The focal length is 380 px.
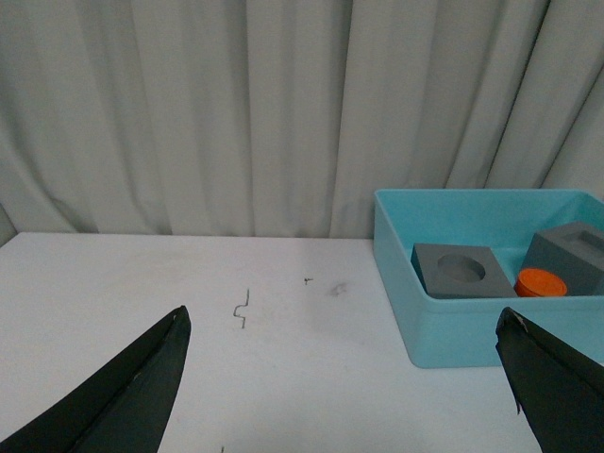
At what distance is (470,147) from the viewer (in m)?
0.511

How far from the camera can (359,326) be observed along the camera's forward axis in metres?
0.443

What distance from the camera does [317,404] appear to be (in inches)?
13.97

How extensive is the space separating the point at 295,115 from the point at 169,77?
6.22 inches

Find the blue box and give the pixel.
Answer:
(472, 341)

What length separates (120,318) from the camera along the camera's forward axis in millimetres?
448

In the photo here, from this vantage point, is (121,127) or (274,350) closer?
(274,350)

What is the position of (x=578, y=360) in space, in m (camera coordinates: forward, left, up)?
(0.078, -0.058, -0.027)

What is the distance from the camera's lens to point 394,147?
504mm

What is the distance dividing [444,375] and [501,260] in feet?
0.845

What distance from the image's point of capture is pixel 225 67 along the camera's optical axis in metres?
0.453

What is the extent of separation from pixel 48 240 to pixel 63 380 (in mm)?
304

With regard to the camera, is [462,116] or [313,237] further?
[313,237]

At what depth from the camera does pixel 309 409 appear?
351mm

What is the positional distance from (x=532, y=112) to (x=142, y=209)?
56.5cm

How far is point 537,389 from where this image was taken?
85 mm

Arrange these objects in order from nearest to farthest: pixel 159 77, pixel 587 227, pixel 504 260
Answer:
pixel 159 77 → pixel 587 227 → pixel 504 260

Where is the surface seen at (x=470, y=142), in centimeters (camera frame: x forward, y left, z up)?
(50.6, -22.8, 12.0)
